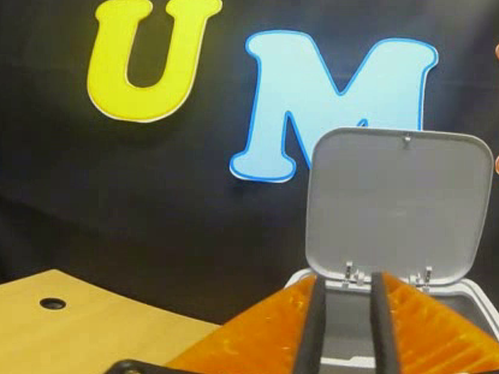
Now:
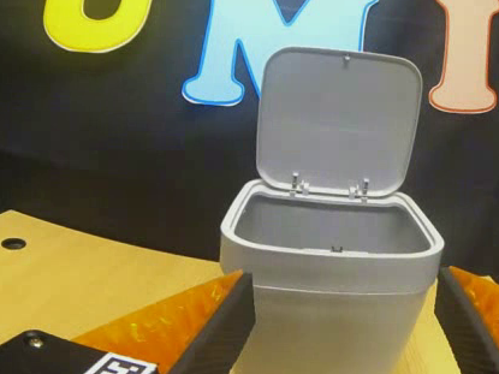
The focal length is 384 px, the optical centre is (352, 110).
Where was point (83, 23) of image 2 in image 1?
[128, 90]
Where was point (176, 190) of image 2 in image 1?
[225, 263]
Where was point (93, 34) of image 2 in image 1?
[138, 102]
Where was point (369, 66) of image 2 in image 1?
[431, 146]
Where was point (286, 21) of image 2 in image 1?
[339, 90]
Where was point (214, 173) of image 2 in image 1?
[263, 250]
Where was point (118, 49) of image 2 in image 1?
[164, 119]
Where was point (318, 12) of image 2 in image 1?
[372, 79]
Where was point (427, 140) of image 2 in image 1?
[495, 214]
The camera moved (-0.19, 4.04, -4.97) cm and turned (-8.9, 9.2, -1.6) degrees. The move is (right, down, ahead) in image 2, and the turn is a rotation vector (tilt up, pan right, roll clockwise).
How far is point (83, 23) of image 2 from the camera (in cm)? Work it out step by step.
Same point in image 1: (128, 90)
Lens distortion: too large to triangulate
Estimated depth ≈ 64.6 cm
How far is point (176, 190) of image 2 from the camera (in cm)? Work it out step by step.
Same point in image 1: (225, 263)
Lens distortion: too large to triangulate
Estimated depth ≈ 70.9 cm
